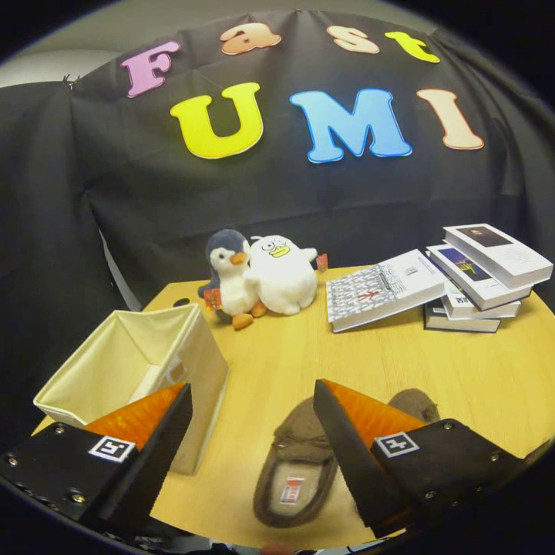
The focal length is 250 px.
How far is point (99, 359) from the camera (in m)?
0.375
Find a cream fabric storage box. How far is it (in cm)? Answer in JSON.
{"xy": [136, 362], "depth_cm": 45.5}
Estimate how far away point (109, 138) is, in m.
0.715
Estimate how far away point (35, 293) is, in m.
0.648
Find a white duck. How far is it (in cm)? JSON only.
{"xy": [281, 274], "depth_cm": 53.3}
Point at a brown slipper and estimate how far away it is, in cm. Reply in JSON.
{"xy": [295, 462], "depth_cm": 24.9}
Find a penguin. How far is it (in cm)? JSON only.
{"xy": [230, 279], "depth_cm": 55.1}
